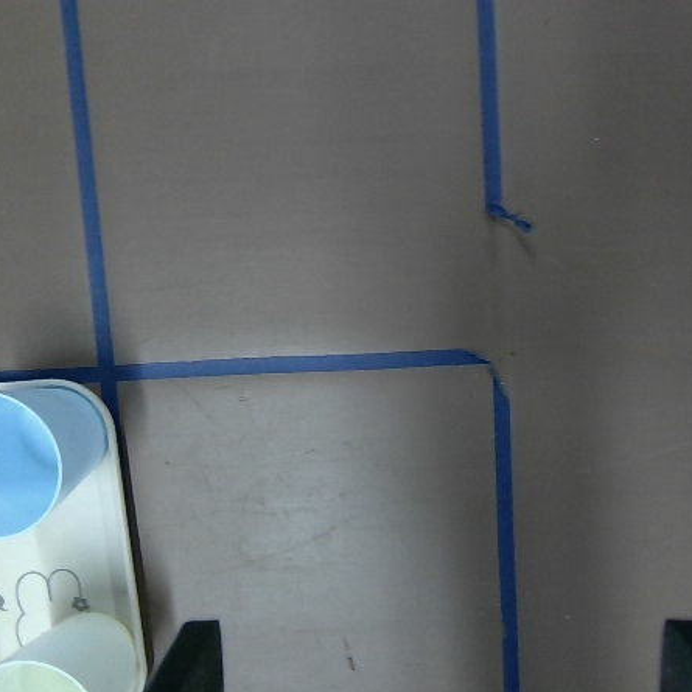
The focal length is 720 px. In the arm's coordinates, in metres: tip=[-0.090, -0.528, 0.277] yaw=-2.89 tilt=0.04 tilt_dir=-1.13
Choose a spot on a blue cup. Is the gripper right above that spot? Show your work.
Blue cup: at (0, 457)
Spot straight below the gripper: (420, 434)
Error right in the image ≈ -0.248 m
Error up in the image ≈ -0.005 m
Image right, in the arm's axes = (cos(yaw), sin(yaw)) = (cos(-2.89), sin(-2.89)) = (-0.969, -0.249)
Image up, in the arm's axes = (-sin(yaw), cos(yaw)) = (0.249, -0.969)
Move = error right * image right + error up * image up = -0.248 * (-0.969, -0.249) + (-0.005) * (0.249, -0.969) = (0.239, 0.067) m
Target = tip + move = (-0.090, -0.528) + (0.239, 0.067) = (0.149, -0.461) m
Length of the move = sqrt(0.239^2 + 0.067^2) = 0.248 m
Lined up (within 0.02 m)? 0.248 >= 0.02, so no
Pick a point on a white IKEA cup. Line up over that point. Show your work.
White IKEA cup: at (75, 672)
Spot straight below the gripper: (420, 434)
Error right in the image ≈ -0.187 m
Error up in the image ≈ -0.114 m
Image right, in the arm's axes = (cos(yaw), sin(yaw)) = (cos(-2.89), sin(-2.89)) = (-0.969, -0.249)
Image up, in the arm's axes = (-sin(yaw), cos(yaw)) = (0.249, -0.969)
Move = error right * image right + error up * image up = -0.187 * (-0.969, -0.249) + (-0.114) * (0.249, -0.969) = (0.153, 0.157) m
Target = tip + move = (-0.090, -0.528) + (0.153, 0.157) = (0.063, -0.371) m
Length of the move = sqrt(0.153^2 + 0.157^2) = 0.219 m
Already lined up (within 0.02 m)? 0.219 >= 0.02, so no
